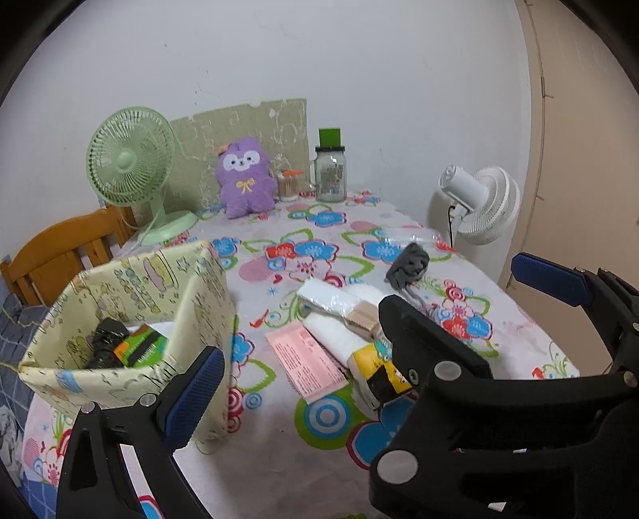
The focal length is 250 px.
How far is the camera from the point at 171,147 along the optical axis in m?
0.375

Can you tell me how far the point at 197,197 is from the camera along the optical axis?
2.020 feet

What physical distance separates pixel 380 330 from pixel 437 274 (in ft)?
0.563

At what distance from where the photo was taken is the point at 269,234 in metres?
0.452

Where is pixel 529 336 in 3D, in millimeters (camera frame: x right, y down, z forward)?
(243, 68, 206)

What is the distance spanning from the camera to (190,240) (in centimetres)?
46.3

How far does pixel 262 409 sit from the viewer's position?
176mm

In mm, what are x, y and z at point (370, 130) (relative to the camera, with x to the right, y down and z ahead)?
(145, -445, 631)

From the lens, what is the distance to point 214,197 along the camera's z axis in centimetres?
63.0

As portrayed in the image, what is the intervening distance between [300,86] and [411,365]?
71.5cm

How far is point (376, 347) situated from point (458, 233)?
28.34 inches

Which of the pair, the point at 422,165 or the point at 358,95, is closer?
the point at 358,95

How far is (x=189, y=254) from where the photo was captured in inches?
8.41

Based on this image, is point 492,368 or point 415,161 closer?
point 492,368

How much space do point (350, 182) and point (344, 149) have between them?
18.8 centimetres

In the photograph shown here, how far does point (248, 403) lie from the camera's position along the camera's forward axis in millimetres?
181

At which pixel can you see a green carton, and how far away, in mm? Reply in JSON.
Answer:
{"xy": [139, 349], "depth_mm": 179}

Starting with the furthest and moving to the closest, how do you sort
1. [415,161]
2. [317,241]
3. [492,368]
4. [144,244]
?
[415,161], [144,244], [317,241], [492,368]
